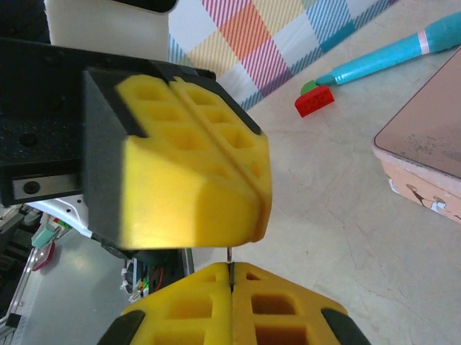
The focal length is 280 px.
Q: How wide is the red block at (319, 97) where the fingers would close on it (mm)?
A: 37 millimeters
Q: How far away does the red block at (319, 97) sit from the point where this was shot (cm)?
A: 49.6 centimeters
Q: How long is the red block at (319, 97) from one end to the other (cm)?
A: 6.2 centimeters
